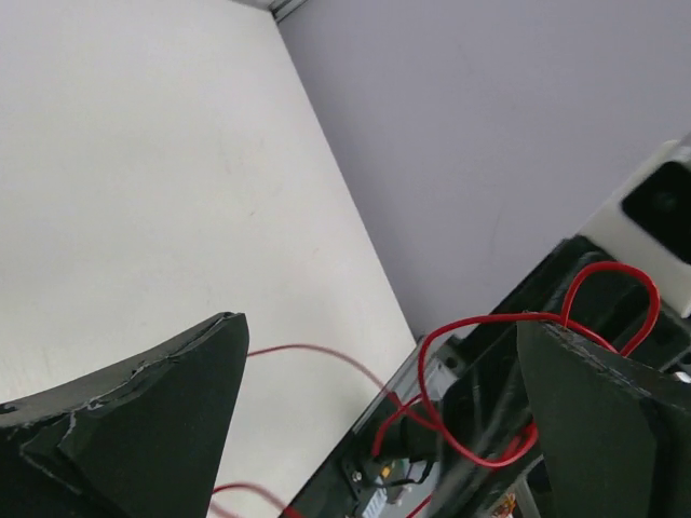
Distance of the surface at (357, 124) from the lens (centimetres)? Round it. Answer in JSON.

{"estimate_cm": 91}

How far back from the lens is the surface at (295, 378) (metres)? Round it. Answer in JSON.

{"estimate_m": 0.65}

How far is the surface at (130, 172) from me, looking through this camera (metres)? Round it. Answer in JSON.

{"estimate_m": 0.55}

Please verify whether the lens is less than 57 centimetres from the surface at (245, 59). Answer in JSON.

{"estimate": false}

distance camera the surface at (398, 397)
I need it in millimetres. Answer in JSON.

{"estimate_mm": 827}

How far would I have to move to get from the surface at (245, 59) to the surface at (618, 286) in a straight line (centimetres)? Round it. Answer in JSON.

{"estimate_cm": 76}

